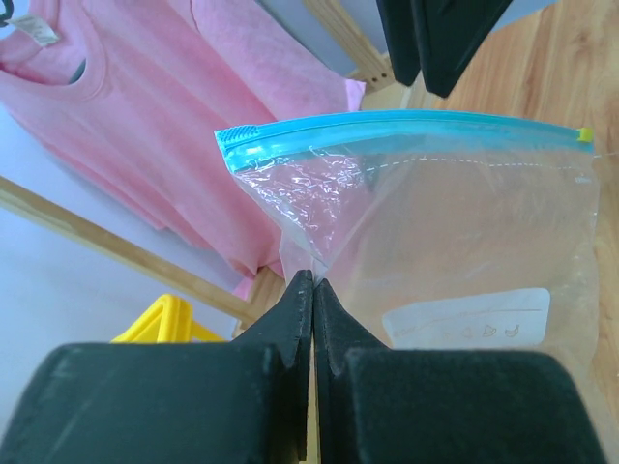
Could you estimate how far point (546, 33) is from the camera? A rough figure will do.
The camera is 51 centimeters from point (546, 33).
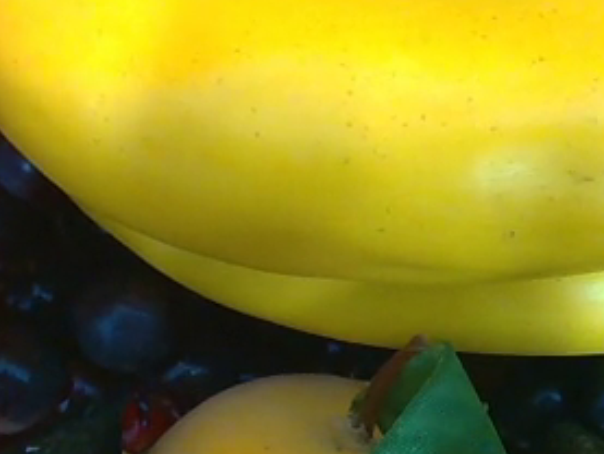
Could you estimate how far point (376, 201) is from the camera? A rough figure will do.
The camera is 9 centimeters from point (376, 201).
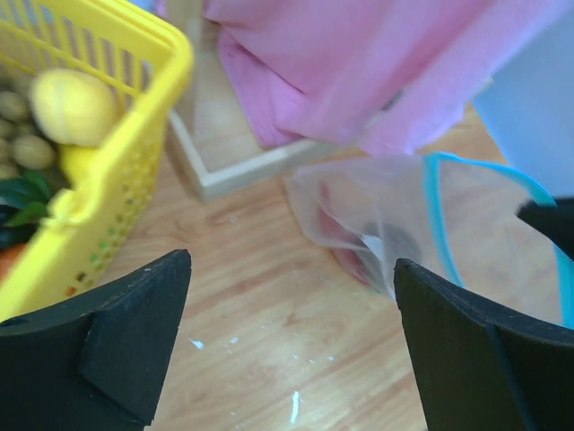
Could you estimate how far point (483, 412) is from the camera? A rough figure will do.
The camera is 8 centimeters from point (483, 412).
